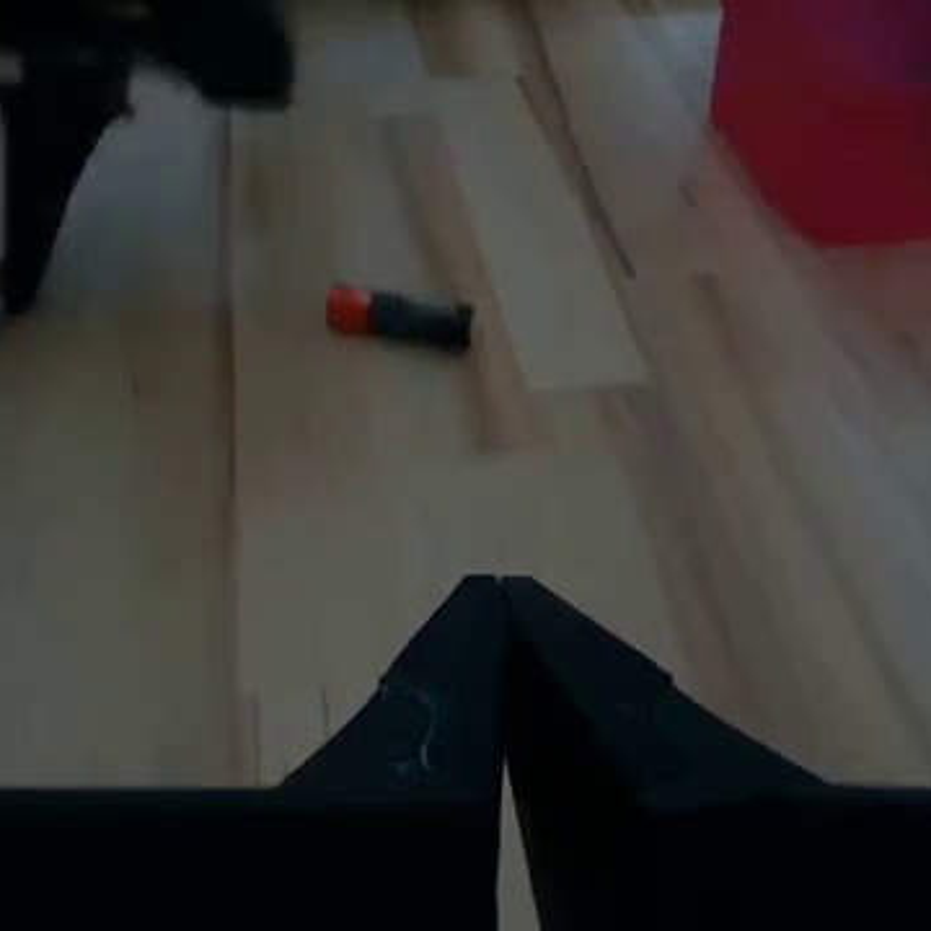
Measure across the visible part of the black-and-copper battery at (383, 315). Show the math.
Real size ≈ 4.8 cm
Edges: (326, 307), (469, 328)
Apparent size = √((469 - 326)² + (328 - 307)²) = 145 px
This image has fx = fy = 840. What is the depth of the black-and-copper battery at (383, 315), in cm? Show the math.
Depth = focal length · real size / apparent size = 840 · 4.8 / 145 = 27.8 cm
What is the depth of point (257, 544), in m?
0.232
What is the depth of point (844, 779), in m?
0.193
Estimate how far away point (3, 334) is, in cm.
28.3
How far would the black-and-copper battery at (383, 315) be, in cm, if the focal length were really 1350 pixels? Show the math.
Depth = focal length · real size / apparent size = 1350 · 4.8 / 145 = 44.7 cm
